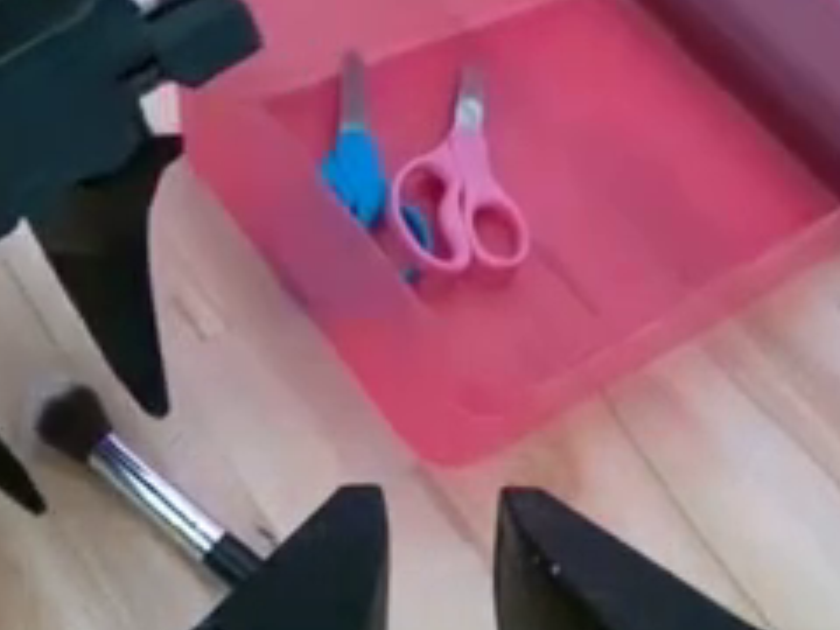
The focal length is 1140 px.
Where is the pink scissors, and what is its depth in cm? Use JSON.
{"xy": [442, 180], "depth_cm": 43.1}
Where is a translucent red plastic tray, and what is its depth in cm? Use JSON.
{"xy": [722, 124], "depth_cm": 49.7}
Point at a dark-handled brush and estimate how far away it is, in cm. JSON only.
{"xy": [75, 421], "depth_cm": 33.9}
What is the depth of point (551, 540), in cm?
9.1
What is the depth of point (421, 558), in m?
0.35
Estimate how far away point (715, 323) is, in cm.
42.9
